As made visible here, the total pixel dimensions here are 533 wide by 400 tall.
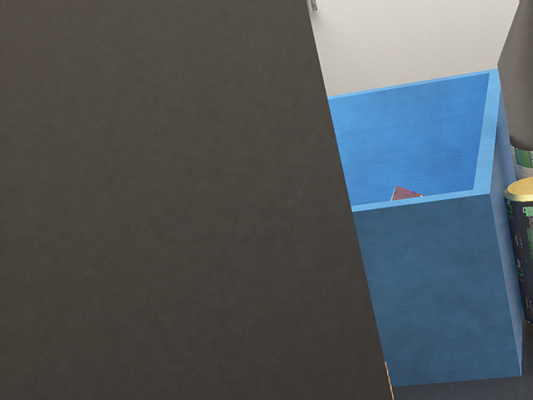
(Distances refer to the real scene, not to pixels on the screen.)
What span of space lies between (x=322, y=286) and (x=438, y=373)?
391 mm

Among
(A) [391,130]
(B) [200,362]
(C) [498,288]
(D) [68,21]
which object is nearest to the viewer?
(D) [68,21]

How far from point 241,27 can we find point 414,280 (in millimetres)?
437

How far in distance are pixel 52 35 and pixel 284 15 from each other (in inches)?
5.30

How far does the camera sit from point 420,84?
4.145ft

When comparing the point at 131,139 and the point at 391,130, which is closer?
the point at 131,139

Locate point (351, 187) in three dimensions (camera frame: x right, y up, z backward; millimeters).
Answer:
(103, 15, -1330)

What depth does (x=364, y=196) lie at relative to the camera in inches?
52.35

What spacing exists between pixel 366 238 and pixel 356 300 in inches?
12.17

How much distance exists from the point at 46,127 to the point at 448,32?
1887 millimetres

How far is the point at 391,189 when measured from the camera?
1319 millimetres

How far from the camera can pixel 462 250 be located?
35.86 inches

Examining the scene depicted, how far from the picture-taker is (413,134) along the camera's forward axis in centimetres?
128.7

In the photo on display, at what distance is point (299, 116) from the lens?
577 mm

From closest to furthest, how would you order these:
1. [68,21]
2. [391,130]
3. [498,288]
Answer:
1. [68,21]
2. [498,288]
3. [391,130]

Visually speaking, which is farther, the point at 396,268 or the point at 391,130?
the point at 391,130

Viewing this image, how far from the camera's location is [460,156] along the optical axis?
1284mm

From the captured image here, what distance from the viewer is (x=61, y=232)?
0.49 meters

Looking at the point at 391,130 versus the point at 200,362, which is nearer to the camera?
the point at 200,362

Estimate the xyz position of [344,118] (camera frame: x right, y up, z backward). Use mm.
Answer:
(93, 96, -1299)

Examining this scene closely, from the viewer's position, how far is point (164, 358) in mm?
538

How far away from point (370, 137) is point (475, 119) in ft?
0.41

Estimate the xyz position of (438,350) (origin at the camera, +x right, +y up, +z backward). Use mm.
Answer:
(149, -131, -950)
